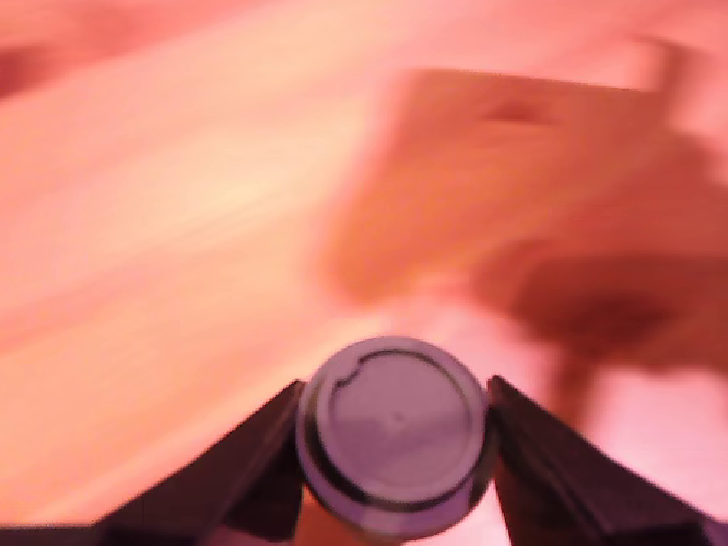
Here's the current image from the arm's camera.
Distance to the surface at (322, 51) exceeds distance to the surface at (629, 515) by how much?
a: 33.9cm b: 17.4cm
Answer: b
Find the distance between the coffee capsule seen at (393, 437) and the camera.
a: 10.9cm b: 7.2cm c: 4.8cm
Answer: a
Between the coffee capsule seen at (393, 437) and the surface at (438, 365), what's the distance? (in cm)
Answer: 1.5cm
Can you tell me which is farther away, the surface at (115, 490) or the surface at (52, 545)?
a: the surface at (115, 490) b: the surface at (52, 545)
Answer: a
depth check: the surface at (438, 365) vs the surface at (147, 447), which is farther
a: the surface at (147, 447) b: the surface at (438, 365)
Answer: a
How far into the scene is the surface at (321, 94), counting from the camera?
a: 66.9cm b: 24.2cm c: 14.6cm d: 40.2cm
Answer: b
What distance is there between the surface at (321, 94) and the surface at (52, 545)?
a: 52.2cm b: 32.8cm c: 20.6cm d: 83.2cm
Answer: c
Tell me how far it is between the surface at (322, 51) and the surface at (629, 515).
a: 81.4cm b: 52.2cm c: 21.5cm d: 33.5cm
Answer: c
